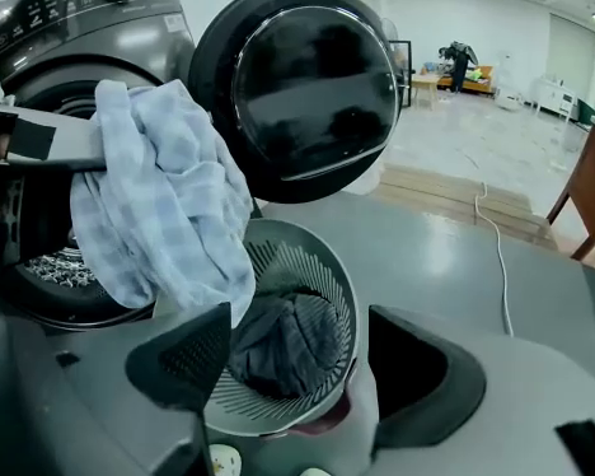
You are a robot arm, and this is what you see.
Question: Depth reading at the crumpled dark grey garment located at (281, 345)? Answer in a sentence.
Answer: Measured from the camera, the crumpled dark grey garment located at (281, 345) is 37.5 cm away.

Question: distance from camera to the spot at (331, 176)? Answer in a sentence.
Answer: As far as I can tell, the spot at (331, 176) is 45.4 cm from the camera.

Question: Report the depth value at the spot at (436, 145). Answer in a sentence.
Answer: Looking through the camera, the spot at (436, 145) is about 156.2 cm away.

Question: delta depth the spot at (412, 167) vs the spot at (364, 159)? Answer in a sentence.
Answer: The spot at (412, 167) sits deeper in the scene than the spot at (364, 159), by 68.3 cm.

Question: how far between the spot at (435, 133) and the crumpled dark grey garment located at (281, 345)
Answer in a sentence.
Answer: The distance of the spot at (435, 133) from the crumpled dark grey garment located at (281, 345) is about 260.7 cm.

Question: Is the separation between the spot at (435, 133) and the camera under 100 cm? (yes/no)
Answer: no

